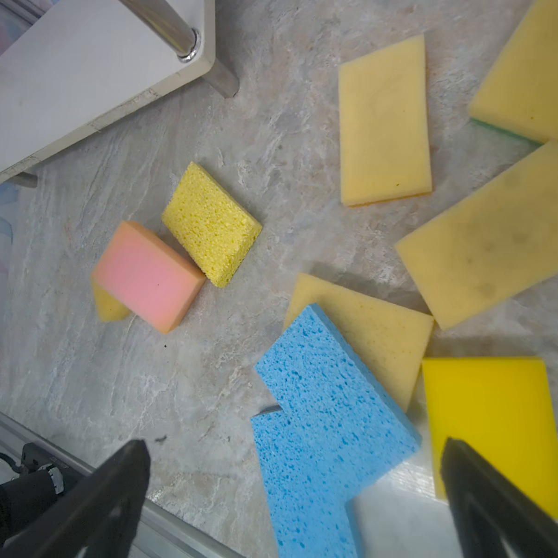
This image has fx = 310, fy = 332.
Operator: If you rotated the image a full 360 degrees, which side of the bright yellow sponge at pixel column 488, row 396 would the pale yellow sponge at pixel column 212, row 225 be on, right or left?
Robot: Left
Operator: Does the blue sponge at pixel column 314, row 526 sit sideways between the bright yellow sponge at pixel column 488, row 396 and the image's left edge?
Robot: Yes
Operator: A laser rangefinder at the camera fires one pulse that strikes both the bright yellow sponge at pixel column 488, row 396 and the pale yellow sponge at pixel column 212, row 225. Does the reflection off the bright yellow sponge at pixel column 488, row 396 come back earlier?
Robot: Yes
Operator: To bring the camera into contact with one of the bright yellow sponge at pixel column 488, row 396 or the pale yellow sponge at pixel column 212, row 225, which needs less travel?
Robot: The bright yellow sponge
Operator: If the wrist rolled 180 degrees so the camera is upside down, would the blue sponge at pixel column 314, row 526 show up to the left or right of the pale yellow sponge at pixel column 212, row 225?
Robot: Left
